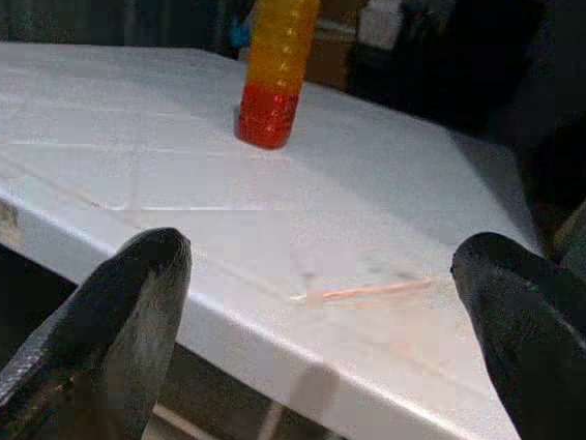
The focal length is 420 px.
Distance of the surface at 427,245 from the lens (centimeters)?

35.7 centimeters

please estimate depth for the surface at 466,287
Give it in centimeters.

9.5 centimeters

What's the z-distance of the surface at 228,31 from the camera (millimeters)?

1040 millimeters

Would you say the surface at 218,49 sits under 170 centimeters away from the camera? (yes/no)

Yes

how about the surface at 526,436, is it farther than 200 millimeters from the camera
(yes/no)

No

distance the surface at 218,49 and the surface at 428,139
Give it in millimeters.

586 millimeters

